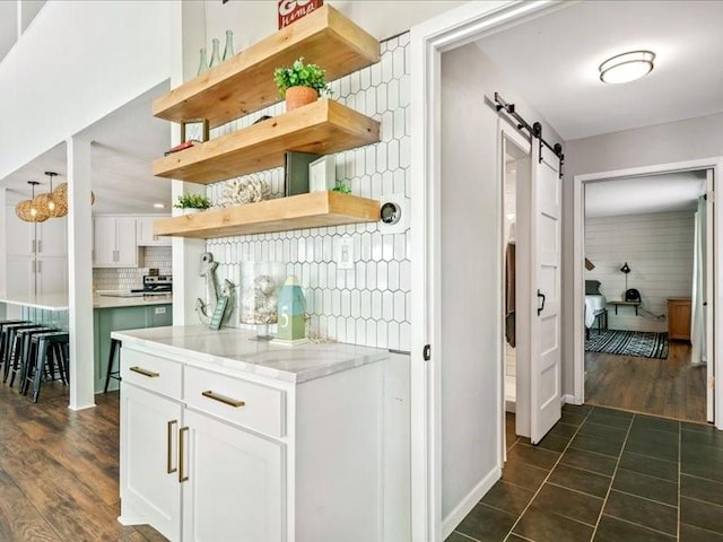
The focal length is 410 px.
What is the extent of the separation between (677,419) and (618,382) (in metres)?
1.13

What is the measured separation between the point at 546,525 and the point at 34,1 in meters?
6.47

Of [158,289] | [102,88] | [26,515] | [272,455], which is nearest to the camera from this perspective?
[272,455]

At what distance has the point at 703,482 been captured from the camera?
7.71 ft

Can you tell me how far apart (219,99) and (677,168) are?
361 centimetres

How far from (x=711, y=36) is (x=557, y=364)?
2307 millimetres

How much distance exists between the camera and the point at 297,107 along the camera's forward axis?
4.72ft

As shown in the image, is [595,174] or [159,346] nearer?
[159,346]

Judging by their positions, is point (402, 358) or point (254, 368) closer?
point (254, 368)

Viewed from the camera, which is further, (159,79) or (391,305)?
(159,79)

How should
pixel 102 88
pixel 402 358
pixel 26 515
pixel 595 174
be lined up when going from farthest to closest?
pixel 595 174 → pixel 102 88 → pixel 26 515 → pixel 402 358

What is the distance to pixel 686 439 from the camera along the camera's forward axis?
295 cm

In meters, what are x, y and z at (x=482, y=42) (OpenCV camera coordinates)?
(0.65, -1.22, 2.19)

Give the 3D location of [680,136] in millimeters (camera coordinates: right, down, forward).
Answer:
(2641, -1117, 3383)

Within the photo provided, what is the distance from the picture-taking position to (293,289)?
1654 millimetres

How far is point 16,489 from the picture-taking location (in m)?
2.23

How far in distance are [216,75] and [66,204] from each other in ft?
12.3

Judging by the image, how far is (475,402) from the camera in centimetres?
211

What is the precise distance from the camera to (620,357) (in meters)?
5.78

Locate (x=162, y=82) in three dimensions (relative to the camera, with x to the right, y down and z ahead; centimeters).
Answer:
(-122, -115, 250)

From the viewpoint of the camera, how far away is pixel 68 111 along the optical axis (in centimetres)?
357

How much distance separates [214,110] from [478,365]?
1881 millimetres

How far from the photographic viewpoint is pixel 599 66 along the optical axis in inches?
97.0
